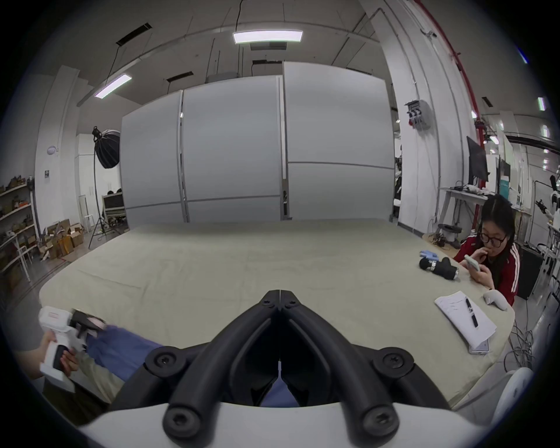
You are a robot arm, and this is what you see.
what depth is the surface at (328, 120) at Its depth is about 52.4 in.
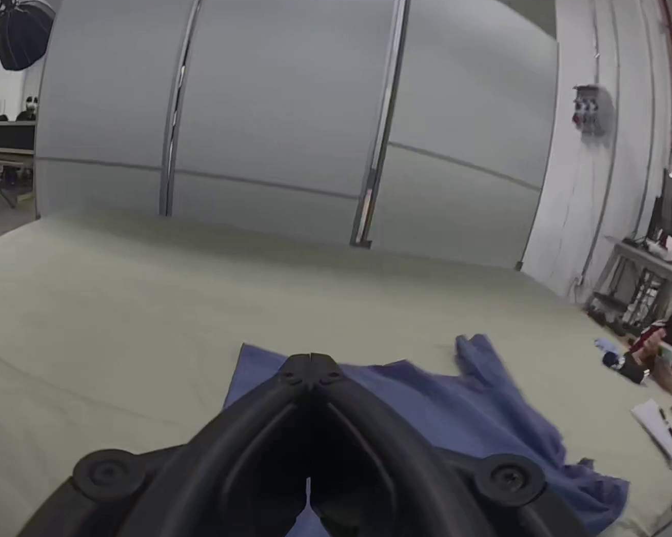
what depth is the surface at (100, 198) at Its depth is about 46.6 in.
